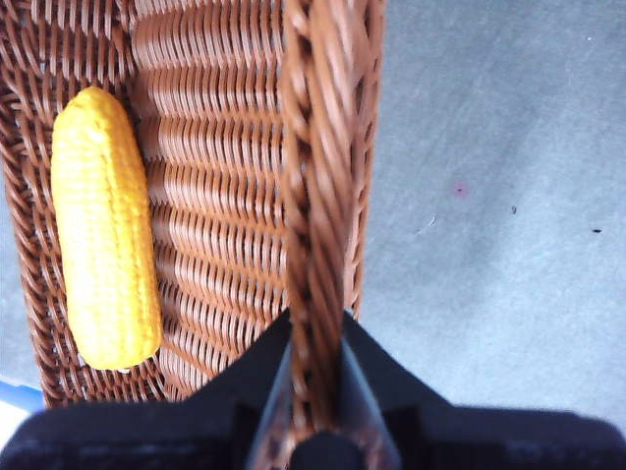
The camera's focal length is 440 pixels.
Question: Could you estimate how far the corn cob @ [104, 230] is from the camera in cm?
Answer: Roughly 21.4 cm from the viewpoint.

Question: Let me know the depth of the basket @ [245, 166]. Use cm.
Answer: Maybe 18.9 cm.

Question: Report the point-to-point distance between point [259, 192] and the corn cob @ [104, 230]. Use cm.
Answer: It's about 8.4 cm.

Question: Please report how much more distance separates the camera from point [562, 77] than from point [64, 197]. Use cm.
Answer: Point [562, 77] sits 7.0 cm further back.

Question: Compute the depth of point [235, 287] in camera coordinates. Use cm.
Answer: Around 20.3 cm.

Question: How far away does point [259, 192] sit from the point where this was shot in cm?
Answer: Approximately 18.6 cm.

Question: the depth at point [410, 263] in cm?
Answer: 31.4 cm from the camera.

Question: Compute the depth of point [112, 143] in camera coordinates. Use cm.
Answer: It's 21.3 cm away.

